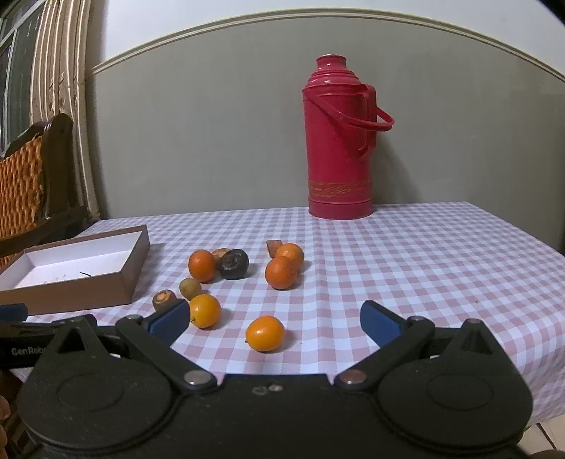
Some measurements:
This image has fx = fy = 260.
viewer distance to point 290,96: 0.589 m.
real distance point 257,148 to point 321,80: 0.248 m.
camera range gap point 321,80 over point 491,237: 0.088 m.
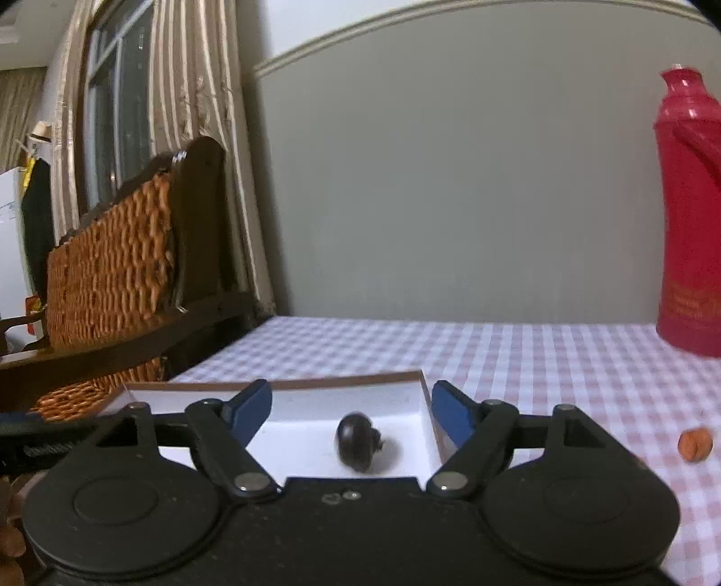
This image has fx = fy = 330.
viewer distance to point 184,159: 0.529 m.
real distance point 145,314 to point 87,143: 1.602 m.
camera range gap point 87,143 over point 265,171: 0.652 m.
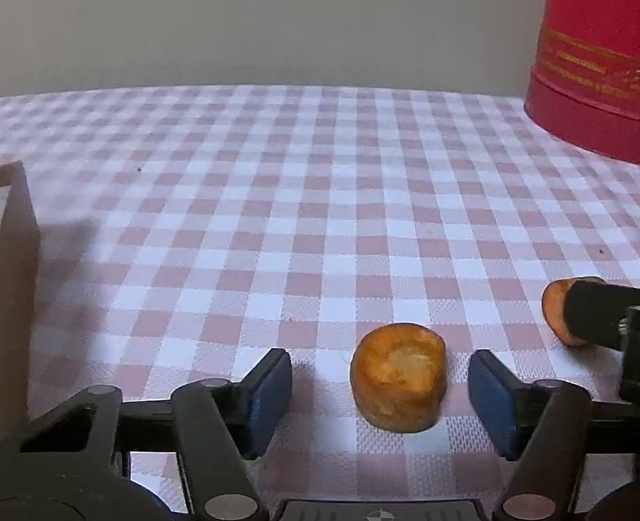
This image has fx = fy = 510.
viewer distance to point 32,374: 0.167 m.
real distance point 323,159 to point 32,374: 0.202 m.
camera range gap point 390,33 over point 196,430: 0.322 m.
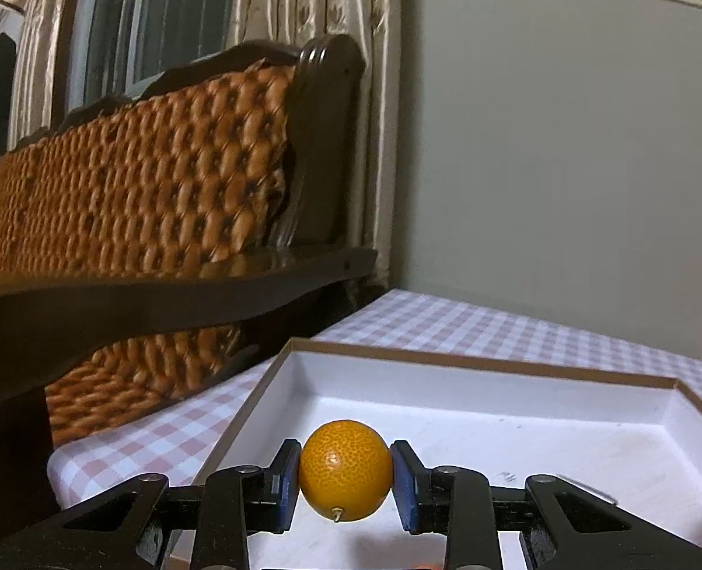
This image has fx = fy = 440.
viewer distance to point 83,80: 1.379 m.
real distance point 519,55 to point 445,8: 0.145 m.
